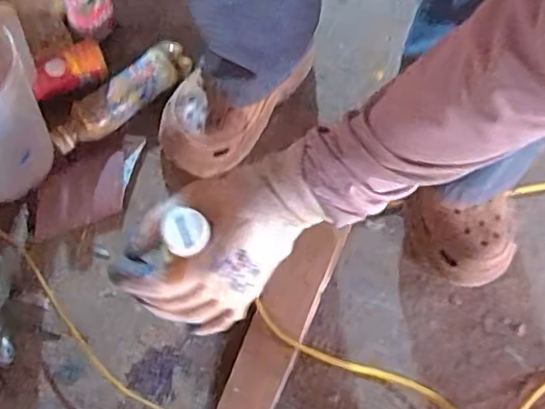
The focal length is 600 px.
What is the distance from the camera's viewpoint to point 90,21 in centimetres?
77.3

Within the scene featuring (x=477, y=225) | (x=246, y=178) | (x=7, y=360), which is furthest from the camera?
(x=477, y=225)

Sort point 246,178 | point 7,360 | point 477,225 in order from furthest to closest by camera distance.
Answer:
point 477,225 > point 7,360 > point 246,178

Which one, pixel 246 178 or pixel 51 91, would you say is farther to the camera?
pixel 51 91

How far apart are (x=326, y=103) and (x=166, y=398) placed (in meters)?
0.432

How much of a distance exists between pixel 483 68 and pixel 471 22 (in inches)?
1.38

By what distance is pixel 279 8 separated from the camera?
627mm

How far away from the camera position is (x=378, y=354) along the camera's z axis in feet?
2.331

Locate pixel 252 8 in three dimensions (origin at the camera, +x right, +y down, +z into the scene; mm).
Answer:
(-22, -208, 619)

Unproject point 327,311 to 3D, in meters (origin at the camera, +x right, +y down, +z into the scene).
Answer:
(0.062, 0.122, 0.717)

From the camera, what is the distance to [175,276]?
0.396m

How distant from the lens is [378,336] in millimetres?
718

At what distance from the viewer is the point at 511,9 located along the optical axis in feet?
1.005

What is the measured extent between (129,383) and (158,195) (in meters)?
0.227

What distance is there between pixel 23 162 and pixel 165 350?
26.8cm

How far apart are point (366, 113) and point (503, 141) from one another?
8.0 centimetres

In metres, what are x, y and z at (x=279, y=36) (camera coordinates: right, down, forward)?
(0.006, -0.186, 0.653)

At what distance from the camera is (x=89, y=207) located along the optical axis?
0.717 m

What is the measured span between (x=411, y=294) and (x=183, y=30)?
495 mm

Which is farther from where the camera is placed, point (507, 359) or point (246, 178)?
point (507, 359)

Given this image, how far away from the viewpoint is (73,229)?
709 mm

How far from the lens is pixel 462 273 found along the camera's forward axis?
2.259ft
